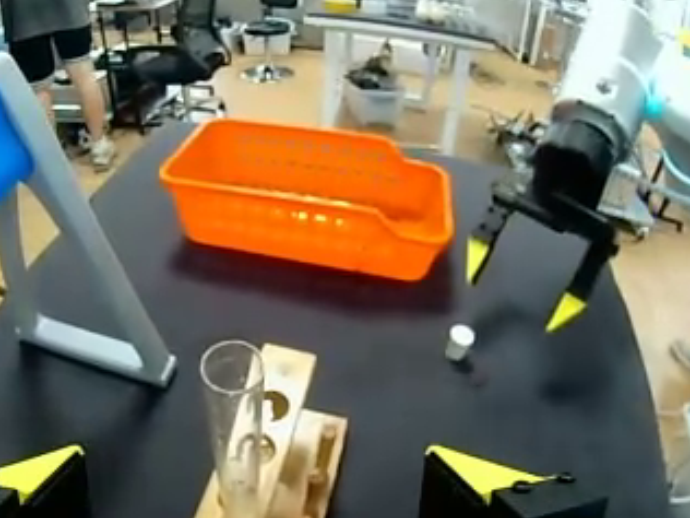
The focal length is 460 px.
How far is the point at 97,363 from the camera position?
13.74 inches

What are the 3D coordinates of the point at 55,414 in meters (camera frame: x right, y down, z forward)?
(-0.234, 0.129, 0.312)

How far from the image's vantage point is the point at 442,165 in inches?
26.94

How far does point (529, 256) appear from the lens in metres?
0.542

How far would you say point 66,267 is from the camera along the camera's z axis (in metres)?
0.441

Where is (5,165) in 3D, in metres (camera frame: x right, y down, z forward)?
(-0.181, -0.055, 0.200)

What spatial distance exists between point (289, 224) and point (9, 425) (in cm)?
31.9

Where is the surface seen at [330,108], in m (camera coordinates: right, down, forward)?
(-0.043, -0.631, 1.882)

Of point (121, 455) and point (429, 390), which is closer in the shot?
point (121, 455)

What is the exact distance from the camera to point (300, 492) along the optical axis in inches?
11.41

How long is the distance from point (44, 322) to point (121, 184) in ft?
0.854

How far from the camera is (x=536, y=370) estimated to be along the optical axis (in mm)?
412

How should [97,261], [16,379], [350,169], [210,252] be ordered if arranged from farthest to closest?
1. [350,169]
2. [210,252]
3. [16,379]
4. [97,261]

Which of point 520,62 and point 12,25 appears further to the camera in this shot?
point 520,62

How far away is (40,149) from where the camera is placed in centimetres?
21.9

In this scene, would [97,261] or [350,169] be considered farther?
[350,169]

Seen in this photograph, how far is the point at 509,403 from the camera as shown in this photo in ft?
1.250

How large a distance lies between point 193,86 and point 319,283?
268.2cm

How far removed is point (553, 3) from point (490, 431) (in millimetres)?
4542

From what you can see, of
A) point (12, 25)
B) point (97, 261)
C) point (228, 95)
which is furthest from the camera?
point (228, 95)

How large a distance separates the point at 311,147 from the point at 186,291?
0.226 meters

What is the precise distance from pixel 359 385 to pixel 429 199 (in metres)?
0.255

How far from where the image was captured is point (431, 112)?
2799mm
